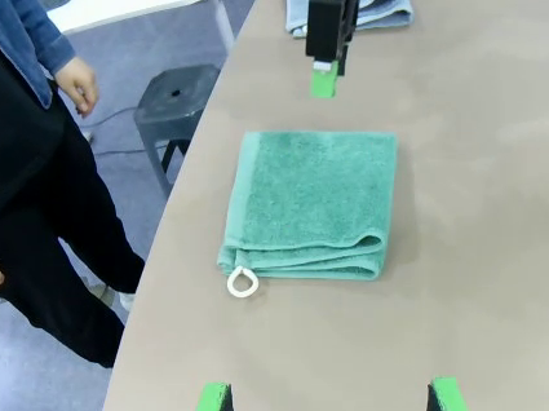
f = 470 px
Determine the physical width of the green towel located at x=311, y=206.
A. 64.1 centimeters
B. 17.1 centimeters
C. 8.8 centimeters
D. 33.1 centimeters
B

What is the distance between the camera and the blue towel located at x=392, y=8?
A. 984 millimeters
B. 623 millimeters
B

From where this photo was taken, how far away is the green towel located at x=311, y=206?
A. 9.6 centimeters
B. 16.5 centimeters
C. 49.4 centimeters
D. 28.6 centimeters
C

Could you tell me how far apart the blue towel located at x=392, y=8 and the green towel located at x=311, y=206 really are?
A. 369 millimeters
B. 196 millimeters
A

